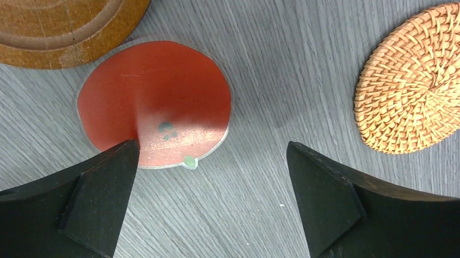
### Would a gripper entering from the left border of the photo reach the orange fruit-print coaster at (154,98) sooner than one entering from the right border?
yes

### Which side edge of the image is the orange fruit-print coaster at (154,98) not close to, left or right?
right

